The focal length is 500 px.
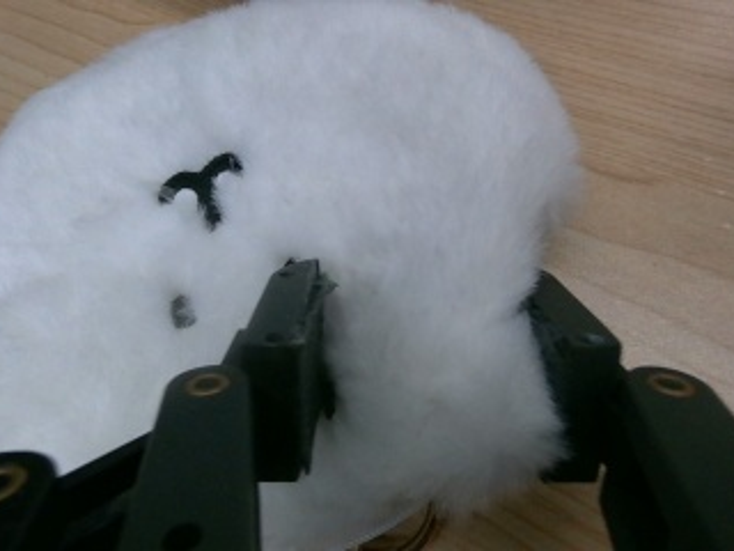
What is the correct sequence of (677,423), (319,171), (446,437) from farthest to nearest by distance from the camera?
(319,171) → (446,437) → (677,423)

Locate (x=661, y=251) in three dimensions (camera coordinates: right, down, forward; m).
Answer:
(0.064, -0.005, 0.107)

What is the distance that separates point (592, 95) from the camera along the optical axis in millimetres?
120

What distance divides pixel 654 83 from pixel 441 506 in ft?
0.350

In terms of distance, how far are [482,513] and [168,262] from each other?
81 mm

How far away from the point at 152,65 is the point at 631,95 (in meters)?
0.118

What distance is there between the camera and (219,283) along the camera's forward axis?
0.101 metres

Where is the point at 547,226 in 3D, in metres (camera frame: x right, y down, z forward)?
(0.038, -0.011, 0.106)

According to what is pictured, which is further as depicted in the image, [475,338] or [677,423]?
[475,338]

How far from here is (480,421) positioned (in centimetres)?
7.9

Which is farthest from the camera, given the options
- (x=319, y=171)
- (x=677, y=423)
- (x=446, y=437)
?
(x=319, y=171)

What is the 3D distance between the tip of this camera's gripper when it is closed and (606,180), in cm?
5.5

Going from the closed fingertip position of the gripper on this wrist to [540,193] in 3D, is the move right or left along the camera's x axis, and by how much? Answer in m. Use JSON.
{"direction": "right", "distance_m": 0.024}

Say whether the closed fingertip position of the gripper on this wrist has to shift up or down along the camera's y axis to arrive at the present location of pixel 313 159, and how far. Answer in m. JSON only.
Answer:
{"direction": "up", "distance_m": 0.032}

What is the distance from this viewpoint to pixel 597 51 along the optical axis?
123 mm

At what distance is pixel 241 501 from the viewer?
0.161 feet

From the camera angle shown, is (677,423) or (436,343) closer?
(677,423)

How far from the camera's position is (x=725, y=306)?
0.101 m

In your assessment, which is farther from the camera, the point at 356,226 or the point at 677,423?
the point at 356,226

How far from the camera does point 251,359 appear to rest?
0.070 m

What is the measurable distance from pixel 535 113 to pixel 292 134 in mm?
49

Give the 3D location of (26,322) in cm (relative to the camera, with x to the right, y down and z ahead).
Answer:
(-7.1, 1.0, 10.3)

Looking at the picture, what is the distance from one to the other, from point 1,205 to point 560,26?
14.5 centimetres

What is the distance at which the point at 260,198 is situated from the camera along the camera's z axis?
0.339 feet

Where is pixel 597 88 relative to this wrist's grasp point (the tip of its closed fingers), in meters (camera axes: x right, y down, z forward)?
(0.047, -0.054, 0.008)

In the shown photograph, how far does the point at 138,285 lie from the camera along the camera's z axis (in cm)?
10.4

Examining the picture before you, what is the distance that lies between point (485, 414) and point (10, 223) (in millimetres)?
114
